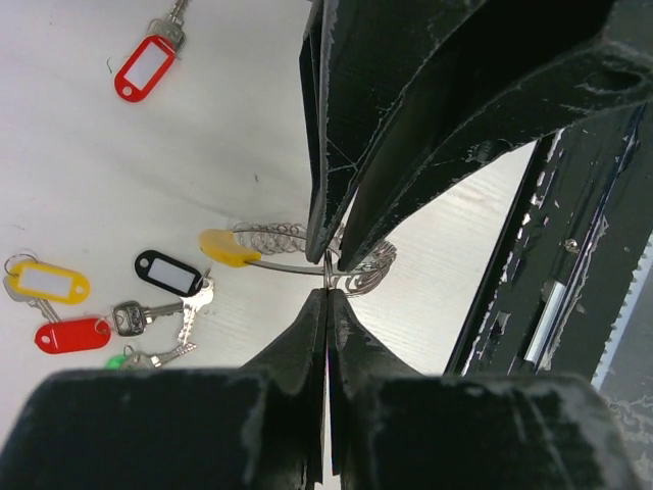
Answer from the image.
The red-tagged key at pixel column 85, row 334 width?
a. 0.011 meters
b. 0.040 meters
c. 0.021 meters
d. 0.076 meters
c. 0.021 meters
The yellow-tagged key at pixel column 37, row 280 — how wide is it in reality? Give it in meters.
0.024 meters.
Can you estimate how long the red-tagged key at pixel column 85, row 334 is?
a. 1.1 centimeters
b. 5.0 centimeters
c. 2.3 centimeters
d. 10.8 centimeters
b. 5.0 centimeters
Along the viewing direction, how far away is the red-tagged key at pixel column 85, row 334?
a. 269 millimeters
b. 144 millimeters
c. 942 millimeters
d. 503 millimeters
a. 269 millimeters
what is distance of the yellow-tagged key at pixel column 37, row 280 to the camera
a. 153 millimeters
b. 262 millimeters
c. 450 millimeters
b. 262 millimeters
